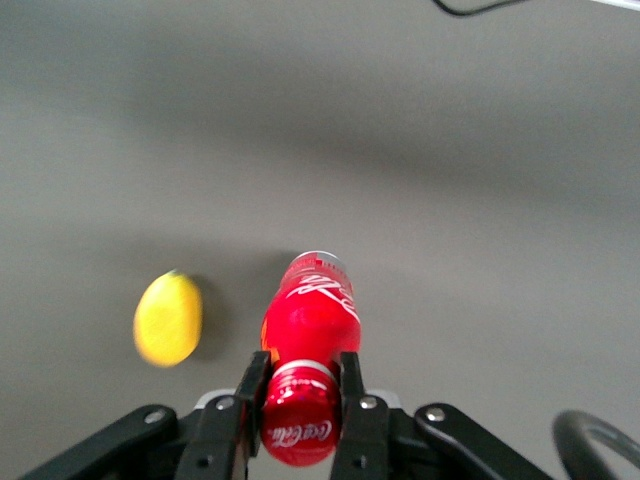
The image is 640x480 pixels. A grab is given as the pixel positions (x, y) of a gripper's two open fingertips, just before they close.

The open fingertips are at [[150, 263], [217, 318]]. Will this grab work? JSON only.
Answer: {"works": false, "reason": "slips"}

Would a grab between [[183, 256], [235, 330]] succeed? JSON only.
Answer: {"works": false, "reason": "slips"}

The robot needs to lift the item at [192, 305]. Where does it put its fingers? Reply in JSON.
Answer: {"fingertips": [[134, 313], [217, 319]]}

